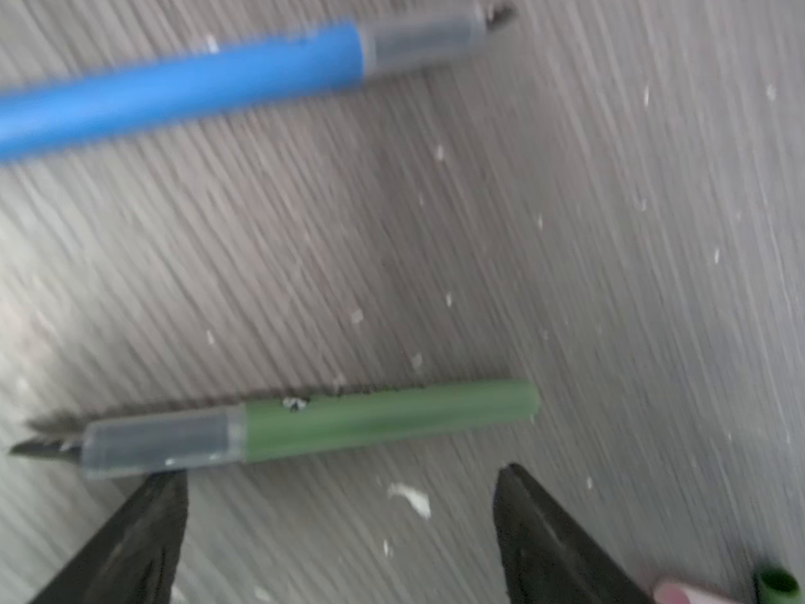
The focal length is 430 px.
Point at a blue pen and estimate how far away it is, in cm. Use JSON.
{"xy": [154, 89], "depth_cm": 7.9}
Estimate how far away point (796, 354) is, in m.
0.169
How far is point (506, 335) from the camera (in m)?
0.122
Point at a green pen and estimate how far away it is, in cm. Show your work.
Pixel: (354, 423)
Edges: (30, 458), (540, 397)
Size in pixels = sqrt((540 - 30)**2 + (458 - 397)**2) = 514 px
Actual size ~ 12.4 cm
Distance from the camera = focal length * actual size / size in pixels = 430 * 12.4 / 514 = 10.4 cm
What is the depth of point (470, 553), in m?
0.128
